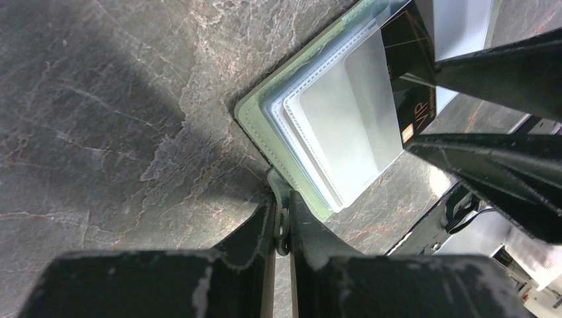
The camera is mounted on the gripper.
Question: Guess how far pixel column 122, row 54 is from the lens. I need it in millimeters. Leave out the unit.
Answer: 83

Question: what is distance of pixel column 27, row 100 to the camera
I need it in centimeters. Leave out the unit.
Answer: 7.7

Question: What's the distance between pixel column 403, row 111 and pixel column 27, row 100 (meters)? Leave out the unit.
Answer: 0.157

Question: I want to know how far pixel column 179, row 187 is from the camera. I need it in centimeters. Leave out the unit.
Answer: 11.7

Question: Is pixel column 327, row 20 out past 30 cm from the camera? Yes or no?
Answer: No.

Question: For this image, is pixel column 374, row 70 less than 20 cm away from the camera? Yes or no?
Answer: Yes.

